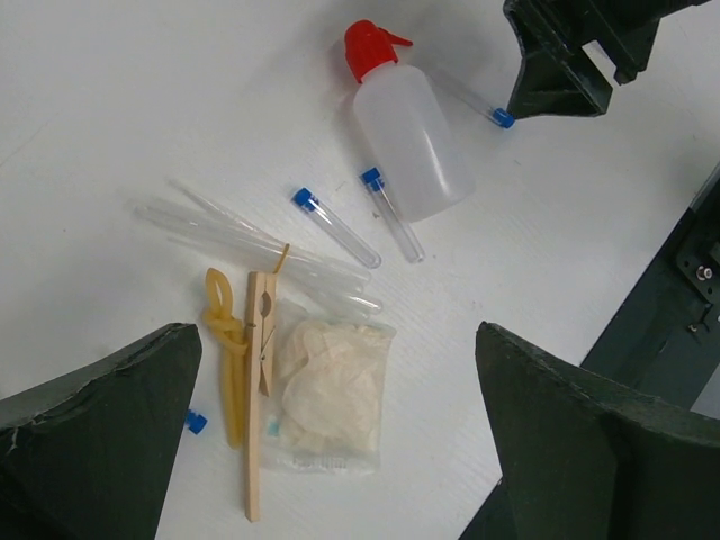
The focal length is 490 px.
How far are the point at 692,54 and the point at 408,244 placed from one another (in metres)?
0.37

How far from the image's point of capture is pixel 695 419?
0.265ft

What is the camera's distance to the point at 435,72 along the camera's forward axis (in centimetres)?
41.1

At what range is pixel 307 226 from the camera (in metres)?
0.37

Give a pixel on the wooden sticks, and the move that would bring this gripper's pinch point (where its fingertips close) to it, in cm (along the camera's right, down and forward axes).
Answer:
[255, 416], offset (-6.7, 8.4, 19.4)

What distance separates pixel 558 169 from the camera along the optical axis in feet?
1.47

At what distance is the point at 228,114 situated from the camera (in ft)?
1.17

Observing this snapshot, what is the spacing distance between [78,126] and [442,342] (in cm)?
31.7

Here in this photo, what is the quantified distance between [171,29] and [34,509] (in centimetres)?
35.8

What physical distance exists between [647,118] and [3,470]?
1.827ft

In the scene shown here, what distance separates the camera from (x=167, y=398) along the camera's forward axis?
0.12 m

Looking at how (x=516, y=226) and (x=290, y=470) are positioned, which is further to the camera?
(x=516, y=226)

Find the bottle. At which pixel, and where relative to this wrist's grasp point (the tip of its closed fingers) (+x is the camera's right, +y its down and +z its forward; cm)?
[413, 135], offset (4.5, -11.5, 19.9)

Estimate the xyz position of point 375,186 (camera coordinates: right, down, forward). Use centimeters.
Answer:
(1.1, -6.6, 38.6)

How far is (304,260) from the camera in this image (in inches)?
14.49

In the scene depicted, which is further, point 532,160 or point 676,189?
point 676,189

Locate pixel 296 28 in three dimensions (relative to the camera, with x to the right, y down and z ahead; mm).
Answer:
(-50, -186, 375)

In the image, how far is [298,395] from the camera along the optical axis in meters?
0.35

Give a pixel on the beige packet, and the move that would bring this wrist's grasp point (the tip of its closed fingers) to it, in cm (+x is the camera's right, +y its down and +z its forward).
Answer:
[329,388], offset (-1.5, 6.6, 20.5)

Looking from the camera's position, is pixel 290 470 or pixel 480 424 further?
pixel 480 424
